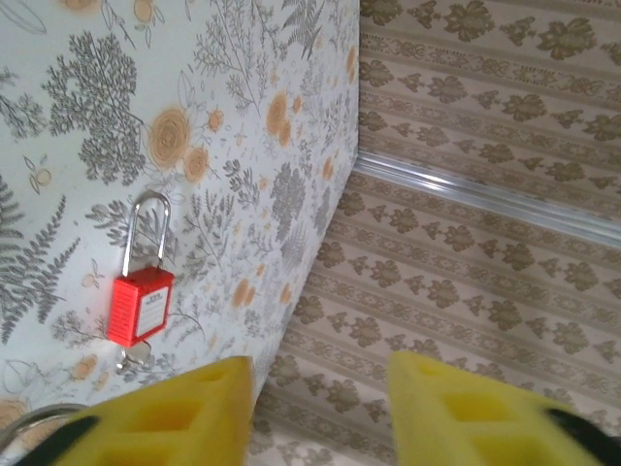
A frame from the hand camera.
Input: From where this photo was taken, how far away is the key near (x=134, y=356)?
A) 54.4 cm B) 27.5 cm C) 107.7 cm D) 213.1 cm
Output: B
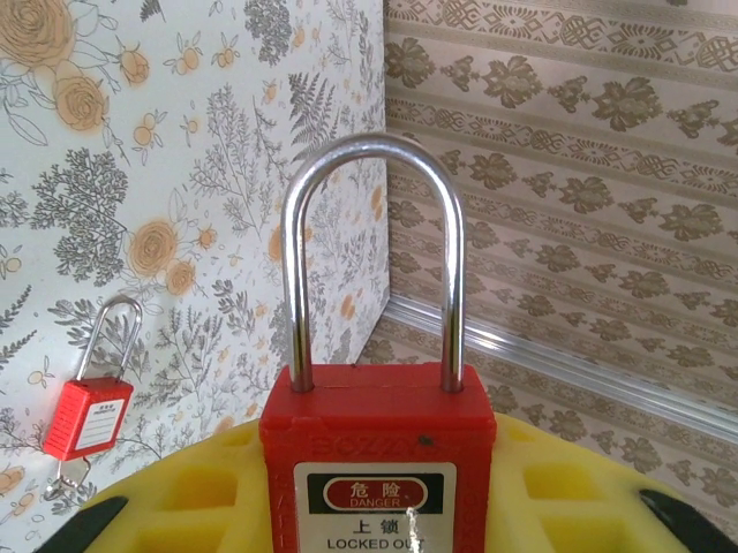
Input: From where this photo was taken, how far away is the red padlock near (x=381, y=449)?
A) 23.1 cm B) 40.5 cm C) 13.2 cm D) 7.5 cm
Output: D
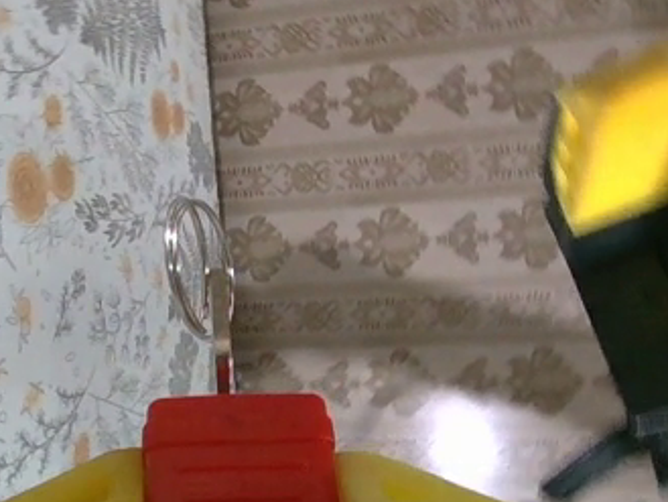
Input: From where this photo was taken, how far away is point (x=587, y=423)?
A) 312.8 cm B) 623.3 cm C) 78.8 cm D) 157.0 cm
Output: C
